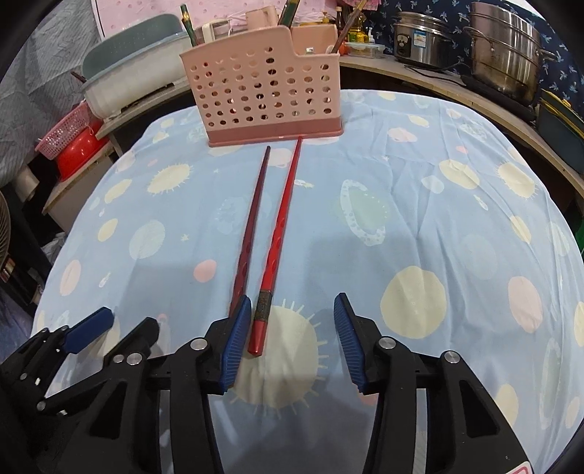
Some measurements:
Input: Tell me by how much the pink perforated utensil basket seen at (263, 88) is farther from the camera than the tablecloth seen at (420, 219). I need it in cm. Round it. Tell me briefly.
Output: Roughly 5 centimetres.
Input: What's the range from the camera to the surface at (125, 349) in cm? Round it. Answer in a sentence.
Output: It's 10 centimetres away.
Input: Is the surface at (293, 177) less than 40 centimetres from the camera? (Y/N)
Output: Y
